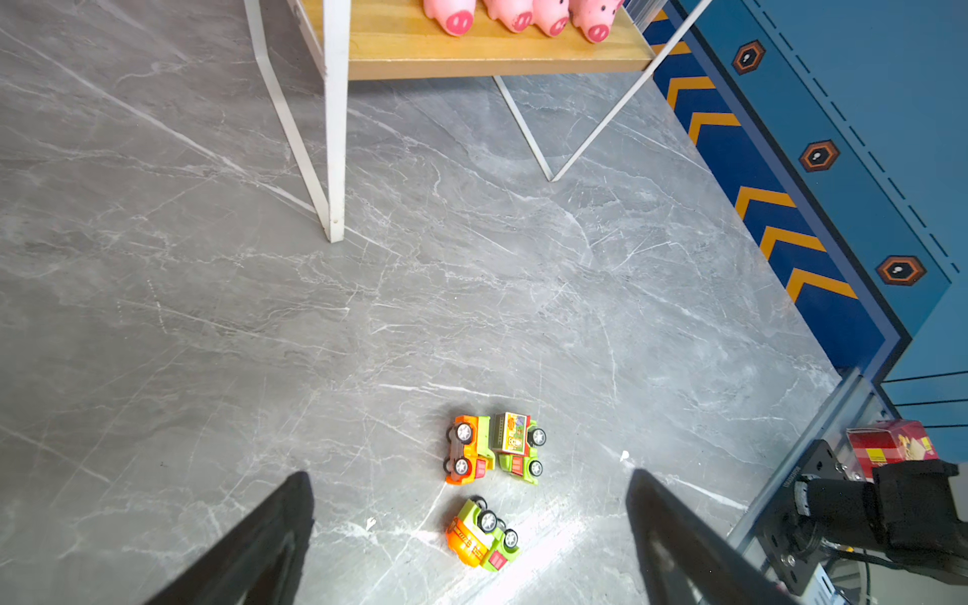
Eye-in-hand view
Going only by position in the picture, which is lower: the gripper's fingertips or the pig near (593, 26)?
The gripper's fingertips.
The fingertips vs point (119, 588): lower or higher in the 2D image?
Higher.
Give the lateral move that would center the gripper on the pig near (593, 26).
9.0 centimetres to the right.
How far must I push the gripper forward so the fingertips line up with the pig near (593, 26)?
25.1 centimetres.
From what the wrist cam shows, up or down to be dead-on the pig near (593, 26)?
Up.
